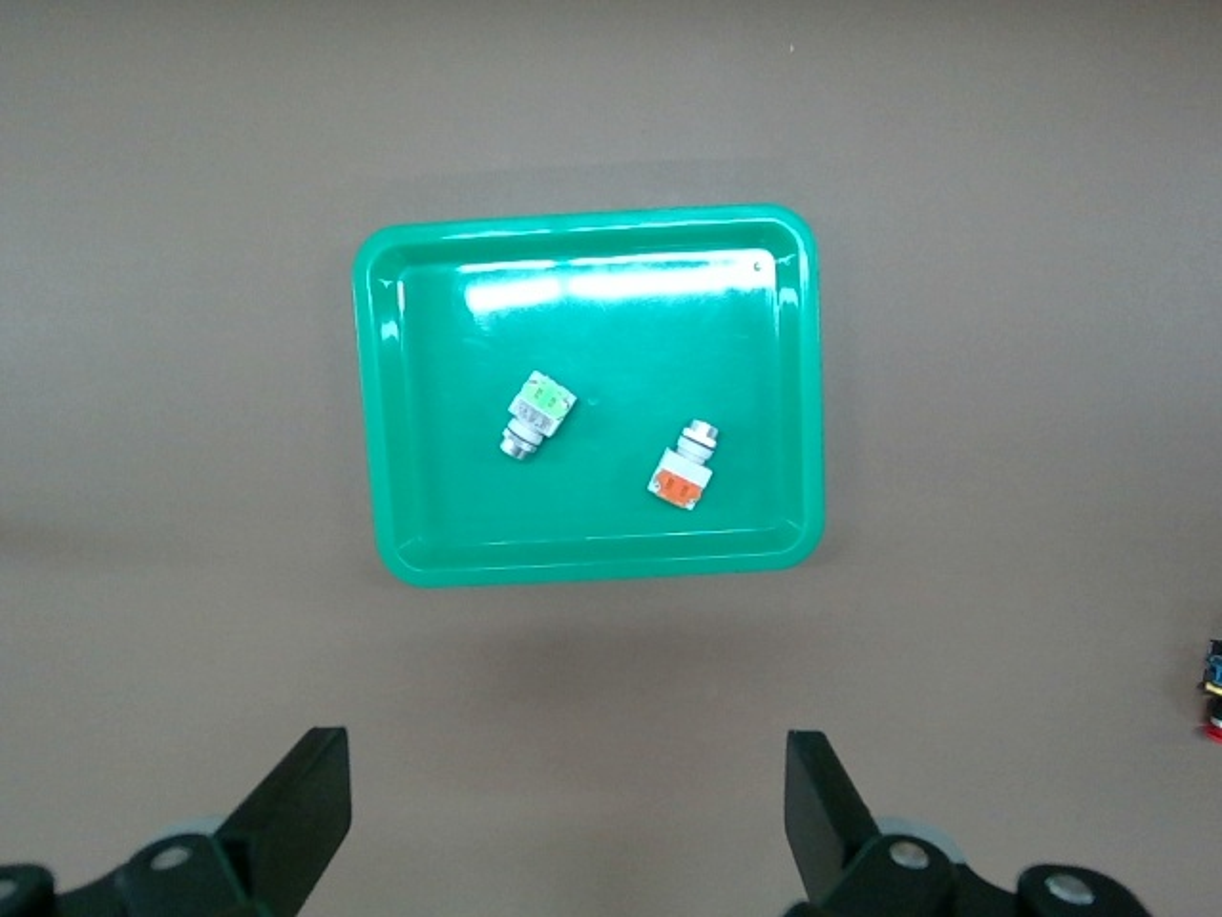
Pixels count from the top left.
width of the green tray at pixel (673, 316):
33 centimetres.
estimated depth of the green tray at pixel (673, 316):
55 centimetres.
